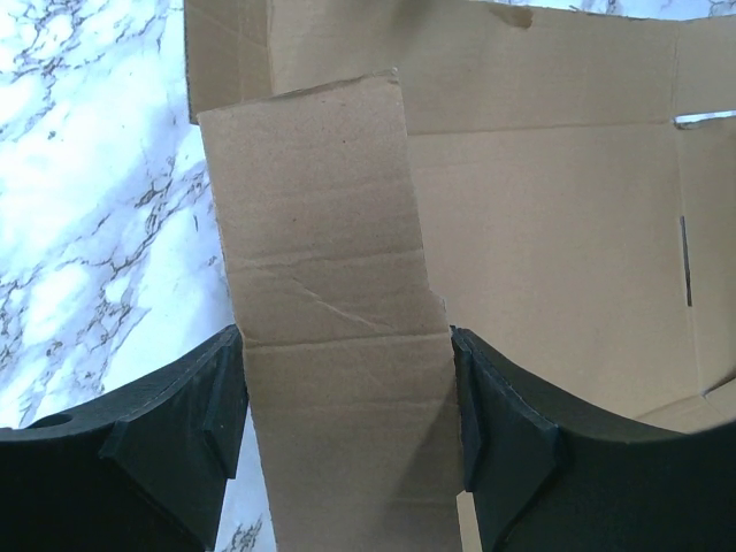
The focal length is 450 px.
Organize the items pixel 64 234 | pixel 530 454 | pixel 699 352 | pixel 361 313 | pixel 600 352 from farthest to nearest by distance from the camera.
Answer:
1. pixel 699 352
2. pixel 600 352
3. pixel 64 234
4. pixel 361 313
5. pixel 530 454

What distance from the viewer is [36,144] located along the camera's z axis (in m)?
0.24

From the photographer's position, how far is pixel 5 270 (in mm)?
221

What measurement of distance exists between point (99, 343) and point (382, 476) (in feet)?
0.56

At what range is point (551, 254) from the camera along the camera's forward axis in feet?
0.85

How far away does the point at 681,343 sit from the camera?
11.46 inches

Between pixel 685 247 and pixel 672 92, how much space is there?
10.0 centimetres

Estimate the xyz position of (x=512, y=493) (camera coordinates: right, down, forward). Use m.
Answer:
(0.027, 0.040, 0.085)

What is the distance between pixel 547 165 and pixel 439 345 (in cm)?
17.6

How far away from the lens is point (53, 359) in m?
0.22

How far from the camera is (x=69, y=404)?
0.21m

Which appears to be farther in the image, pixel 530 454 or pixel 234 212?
pixel 234 212

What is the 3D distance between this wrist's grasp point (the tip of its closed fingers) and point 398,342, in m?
0.03

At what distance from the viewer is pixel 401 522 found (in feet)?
0.42

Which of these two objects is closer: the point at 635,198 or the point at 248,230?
the point at 248,230

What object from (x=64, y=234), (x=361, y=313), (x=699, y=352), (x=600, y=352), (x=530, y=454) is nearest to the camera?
(x=530, y=454)

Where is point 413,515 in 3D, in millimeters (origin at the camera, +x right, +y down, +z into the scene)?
(12, 66, 127)

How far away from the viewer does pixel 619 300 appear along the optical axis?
0.902 ft

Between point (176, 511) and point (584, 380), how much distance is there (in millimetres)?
243

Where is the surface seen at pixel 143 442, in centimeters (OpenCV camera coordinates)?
(-3.9, 2.7, 7.6)

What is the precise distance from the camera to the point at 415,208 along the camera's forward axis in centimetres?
12.1

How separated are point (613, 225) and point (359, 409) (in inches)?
8.70

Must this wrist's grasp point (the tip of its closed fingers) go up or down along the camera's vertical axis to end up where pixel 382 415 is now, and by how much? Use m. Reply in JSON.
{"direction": "down", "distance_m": 0.019}

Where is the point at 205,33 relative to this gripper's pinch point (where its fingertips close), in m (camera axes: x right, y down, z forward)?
(-0.050, -0.103, 0.003)

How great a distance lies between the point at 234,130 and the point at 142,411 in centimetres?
8.1

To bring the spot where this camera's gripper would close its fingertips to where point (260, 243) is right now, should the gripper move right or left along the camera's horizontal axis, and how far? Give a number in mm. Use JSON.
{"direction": "left", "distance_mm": 25}

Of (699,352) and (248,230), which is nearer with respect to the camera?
(248,230)
